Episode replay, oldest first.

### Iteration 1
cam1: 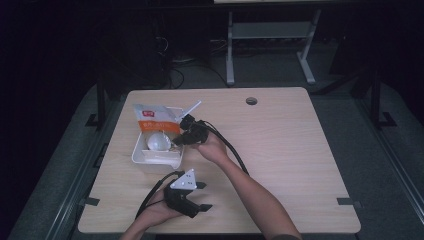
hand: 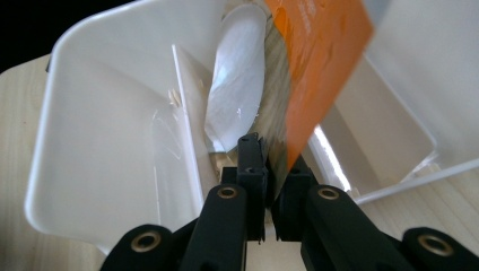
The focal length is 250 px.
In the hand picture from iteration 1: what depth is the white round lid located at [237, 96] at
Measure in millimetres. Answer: 133 mm

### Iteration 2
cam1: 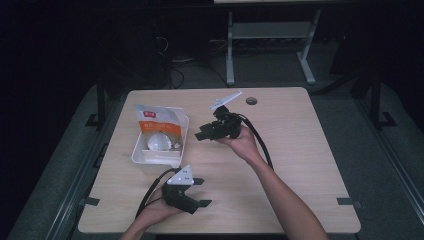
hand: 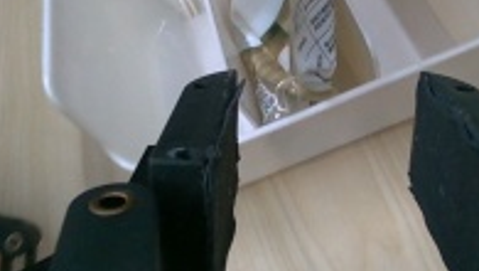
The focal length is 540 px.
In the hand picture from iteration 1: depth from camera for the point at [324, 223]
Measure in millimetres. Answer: 58 mm
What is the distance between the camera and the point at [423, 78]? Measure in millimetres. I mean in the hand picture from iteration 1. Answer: 176 mm
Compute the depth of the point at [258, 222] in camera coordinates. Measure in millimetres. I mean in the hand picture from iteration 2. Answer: 247 mm
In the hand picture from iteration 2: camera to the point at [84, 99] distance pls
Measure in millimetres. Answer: 218 mm
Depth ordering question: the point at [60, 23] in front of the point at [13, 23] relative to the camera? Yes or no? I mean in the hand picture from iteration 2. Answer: Yes
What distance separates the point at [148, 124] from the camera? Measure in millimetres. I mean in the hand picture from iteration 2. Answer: 271 mm
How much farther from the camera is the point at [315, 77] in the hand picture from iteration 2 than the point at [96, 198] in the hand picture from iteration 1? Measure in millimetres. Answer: 80 mm
